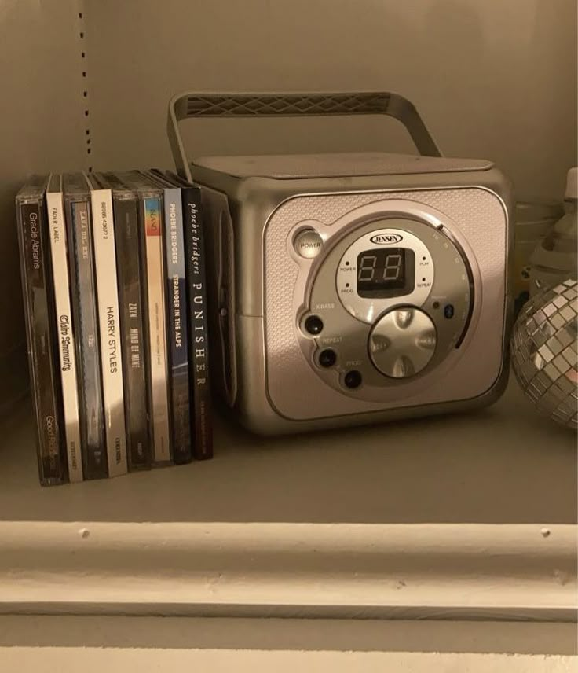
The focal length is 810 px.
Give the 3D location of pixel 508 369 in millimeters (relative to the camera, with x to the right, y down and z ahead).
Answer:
(155, 23, 567)

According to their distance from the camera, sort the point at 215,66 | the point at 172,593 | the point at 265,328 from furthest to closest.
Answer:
1. the point at 215,66
2. the point at 265,328
3. the point at 172,593

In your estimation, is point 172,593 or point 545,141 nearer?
point 172,593

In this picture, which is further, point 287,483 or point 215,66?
point 215,66

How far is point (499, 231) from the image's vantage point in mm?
538

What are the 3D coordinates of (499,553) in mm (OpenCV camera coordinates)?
(111, 114, 424)

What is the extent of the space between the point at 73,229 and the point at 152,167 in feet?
1.19

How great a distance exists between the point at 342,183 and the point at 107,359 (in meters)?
0.18

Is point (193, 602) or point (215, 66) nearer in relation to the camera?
point (193, 602)

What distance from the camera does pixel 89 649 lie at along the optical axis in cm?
42

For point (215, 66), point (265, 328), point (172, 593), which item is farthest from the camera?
point (215, 66)

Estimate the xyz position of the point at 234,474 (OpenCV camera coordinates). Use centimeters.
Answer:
(-3, 8, 49)

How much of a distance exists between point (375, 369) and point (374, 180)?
120 millimetres

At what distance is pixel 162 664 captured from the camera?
423mm

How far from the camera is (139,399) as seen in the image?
48 centimetres

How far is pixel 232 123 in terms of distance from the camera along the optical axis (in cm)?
79

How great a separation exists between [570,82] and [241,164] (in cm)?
42

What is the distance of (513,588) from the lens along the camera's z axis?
42cm

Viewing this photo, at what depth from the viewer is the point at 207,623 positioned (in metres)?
0.43

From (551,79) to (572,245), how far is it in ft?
0.80

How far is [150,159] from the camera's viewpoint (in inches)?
31.3

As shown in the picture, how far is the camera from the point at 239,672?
0.42 meters

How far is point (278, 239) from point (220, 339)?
85 millimetres
